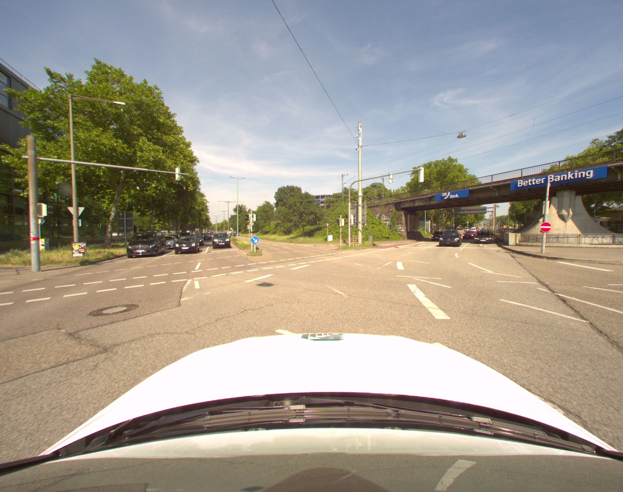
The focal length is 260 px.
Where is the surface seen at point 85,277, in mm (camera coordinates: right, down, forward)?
(-9058, 1255, 10650)

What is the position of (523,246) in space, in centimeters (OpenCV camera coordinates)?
(1653, 5, 1949)

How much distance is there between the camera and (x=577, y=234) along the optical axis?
1848 cm

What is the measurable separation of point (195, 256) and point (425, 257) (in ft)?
51.1

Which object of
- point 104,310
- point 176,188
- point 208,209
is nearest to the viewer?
point 104,310

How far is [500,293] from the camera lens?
615 cm

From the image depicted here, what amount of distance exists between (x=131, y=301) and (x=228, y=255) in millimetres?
12590

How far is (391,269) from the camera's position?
10.4 meters

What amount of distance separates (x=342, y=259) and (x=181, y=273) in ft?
27.0

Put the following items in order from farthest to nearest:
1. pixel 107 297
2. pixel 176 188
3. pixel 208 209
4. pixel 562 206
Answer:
pixel 208 209
pixel 176 188
pixel 562 206
pixel 107 297

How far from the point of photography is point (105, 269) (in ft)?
43.5

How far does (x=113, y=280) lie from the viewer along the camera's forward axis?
9.92 m

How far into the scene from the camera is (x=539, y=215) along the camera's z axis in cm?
2581

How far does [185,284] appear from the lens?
28.3ft

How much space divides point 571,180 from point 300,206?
32.6 m

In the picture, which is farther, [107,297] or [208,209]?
[208,209]

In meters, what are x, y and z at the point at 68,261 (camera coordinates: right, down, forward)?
(-13.82, 0.85, 15.11)

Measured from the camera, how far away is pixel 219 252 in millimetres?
22034

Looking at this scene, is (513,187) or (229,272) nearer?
(229,272)

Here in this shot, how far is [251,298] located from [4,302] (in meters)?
6.63

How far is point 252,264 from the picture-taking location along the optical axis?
1316cm

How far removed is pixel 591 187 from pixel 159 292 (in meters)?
34.1

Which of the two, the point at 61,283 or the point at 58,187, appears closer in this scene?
the point at 61,283
